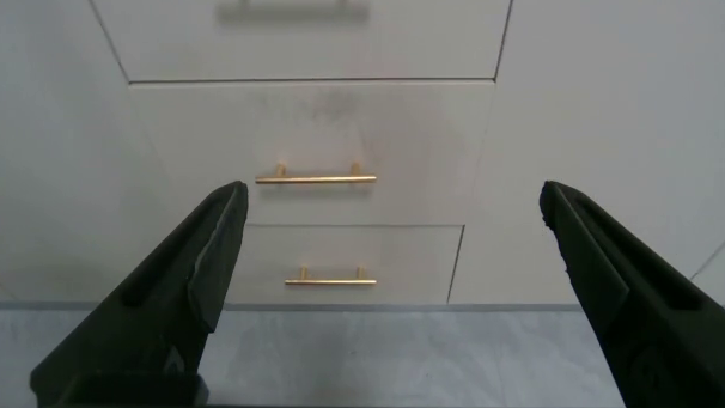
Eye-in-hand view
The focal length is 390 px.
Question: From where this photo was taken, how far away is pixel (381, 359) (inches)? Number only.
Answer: 27.6

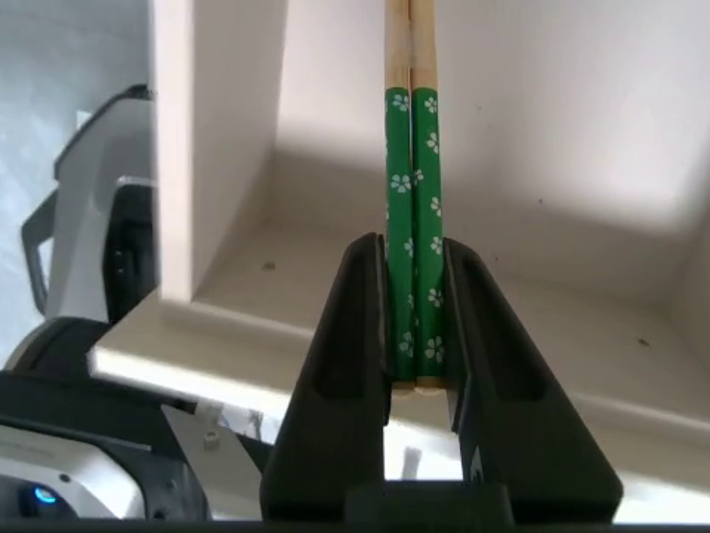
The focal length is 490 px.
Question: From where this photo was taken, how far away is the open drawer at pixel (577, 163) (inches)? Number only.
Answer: 13.4

